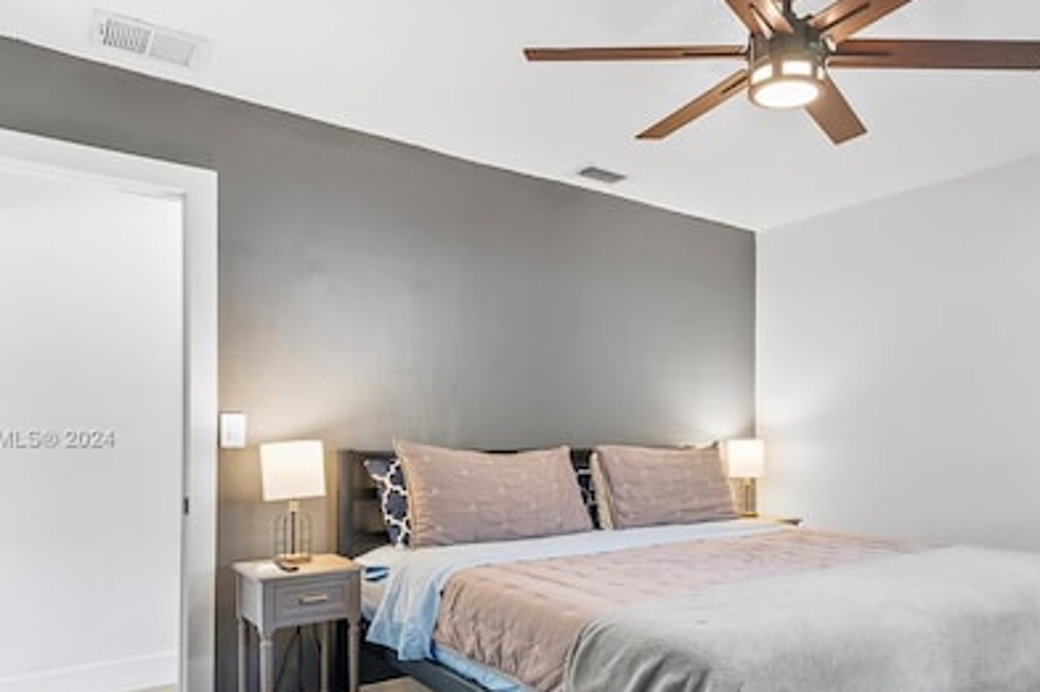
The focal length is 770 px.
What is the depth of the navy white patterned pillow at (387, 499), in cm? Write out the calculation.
Opposite edges: (379, 457), (407, 546)
Actual size ≈ 39.8 cm
Size in pixels = √((407 − 379)² + (546 − 457)²) = 93 px
Depth = focal length × actual size / size in pixels = 770 × 39.8 / 93 = 329.5 cm
